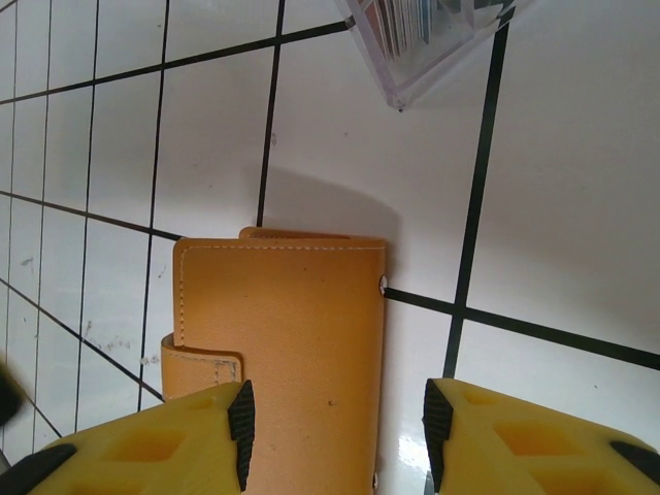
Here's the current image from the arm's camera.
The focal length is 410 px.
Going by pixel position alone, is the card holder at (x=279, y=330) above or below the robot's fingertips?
Above.
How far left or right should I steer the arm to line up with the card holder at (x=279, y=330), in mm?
Left: 20 mm.
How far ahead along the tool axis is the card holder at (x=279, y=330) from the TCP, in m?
0.047 m.
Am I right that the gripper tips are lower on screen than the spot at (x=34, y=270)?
Yes.
